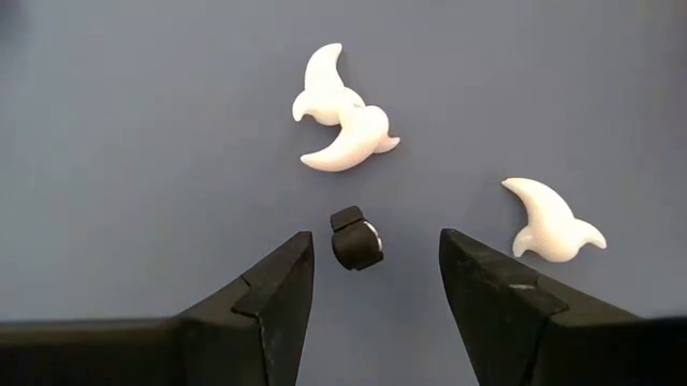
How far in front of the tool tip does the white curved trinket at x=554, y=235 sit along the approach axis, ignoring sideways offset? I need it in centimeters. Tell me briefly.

0.9 cm ahead.

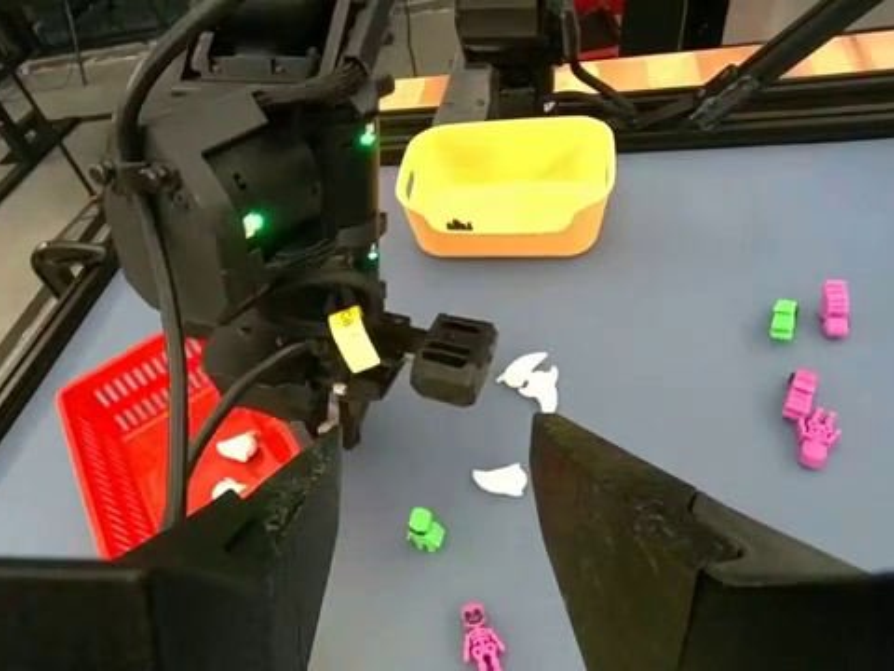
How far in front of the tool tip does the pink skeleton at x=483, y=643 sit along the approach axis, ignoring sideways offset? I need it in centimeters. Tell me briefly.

12.2 cm ahead.

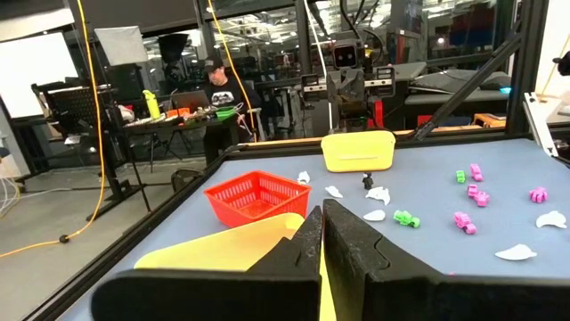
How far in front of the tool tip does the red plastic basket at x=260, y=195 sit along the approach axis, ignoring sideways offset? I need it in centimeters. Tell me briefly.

39.3 cm ahead.

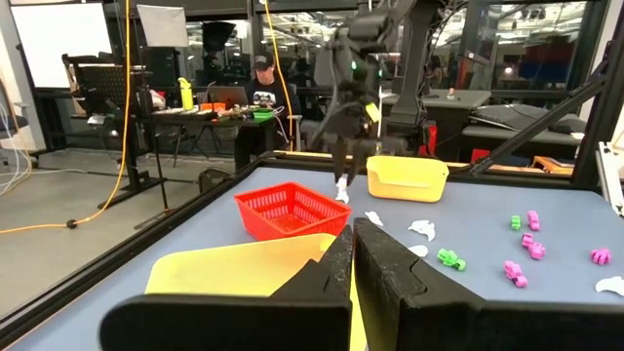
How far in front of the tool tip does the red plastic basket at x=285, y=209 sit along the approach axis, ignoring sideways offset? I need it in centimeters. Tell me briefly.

39.4 cm ahead.

